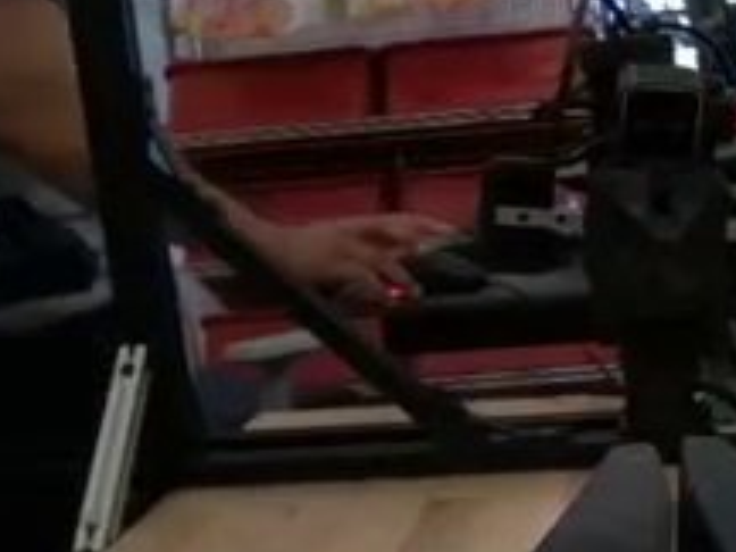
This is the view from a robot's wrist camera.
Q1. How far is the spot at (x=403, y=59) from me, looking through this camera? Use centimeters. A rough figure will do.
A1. The camera is 264 centimeters from the spot at (x=403, y=59).

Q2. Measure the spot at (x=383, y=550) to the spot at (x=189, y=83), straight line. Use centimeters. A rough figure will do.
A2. Around 223 centimeters, point to point.

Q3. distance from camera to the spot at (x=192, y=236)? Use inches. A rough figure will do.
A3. 33 inches from the camera.

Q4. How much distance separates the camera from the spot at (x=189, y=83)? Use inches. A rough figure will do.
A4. The depth is 109 inches.

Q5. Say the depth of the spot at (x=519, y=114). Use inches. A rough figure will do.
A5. I'd say 100 inches.

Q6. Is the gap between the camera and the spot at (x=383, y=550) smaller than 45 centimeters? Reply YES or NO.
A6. NO

